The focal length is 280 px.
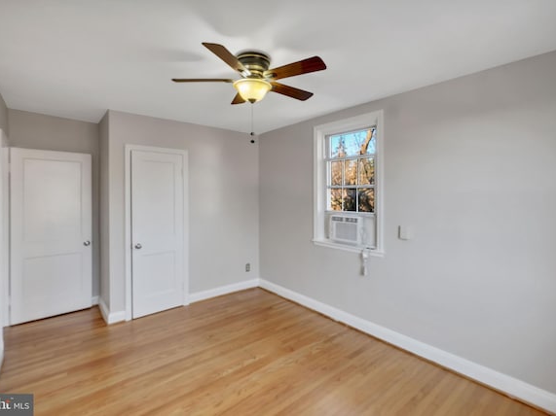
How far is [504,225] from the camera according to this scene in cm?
223

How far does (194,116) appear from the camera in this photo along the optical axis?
11.9 feet

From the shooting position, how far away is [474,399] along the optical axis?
2142 mm

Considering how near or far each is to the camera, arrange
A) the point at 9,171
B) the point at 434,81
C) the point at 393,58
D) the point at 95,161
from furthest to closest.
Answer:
the point at 95,161
the point at 9,171
the point at 434,81
the point at 393,58

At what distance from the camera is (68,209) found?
3.65 meters

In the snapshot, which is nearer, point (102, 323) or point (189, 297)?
point (102, 323)

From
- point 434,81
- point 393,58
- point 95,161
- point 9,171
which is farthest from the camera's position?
point 95,161

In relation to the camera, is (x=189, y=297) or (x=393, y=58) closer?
(x=393, y=58)

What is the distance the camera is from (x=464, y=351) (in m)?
2.44

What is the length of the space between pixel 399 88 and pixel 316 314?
9.11 ft

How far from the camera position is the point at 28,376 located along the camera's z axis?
7.80 ft

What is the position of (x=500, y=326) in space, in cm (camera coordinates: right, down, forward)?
(176, 94, 225)

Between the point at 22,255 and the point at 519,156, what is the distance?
16.8 ft

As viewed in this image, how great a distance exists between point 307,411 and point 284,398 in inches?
8.1

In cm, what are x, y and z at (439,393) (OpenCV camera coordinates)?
(126, 145, 222)

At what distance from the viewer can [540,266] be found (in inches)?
81.6

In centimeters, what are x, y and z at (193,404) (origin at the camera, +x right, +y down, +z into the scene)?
(-62, 145, 208)

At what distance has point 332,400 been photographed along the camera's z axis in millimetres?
2134

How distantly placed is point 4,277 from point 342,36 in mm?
4229

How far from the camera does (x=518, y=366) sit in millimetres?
2174

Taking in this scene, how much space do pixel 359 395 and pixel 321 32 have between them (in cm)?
262

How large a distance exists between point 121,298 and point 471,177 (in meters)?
3.94

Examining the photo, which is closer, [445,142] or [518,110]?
[518,110]
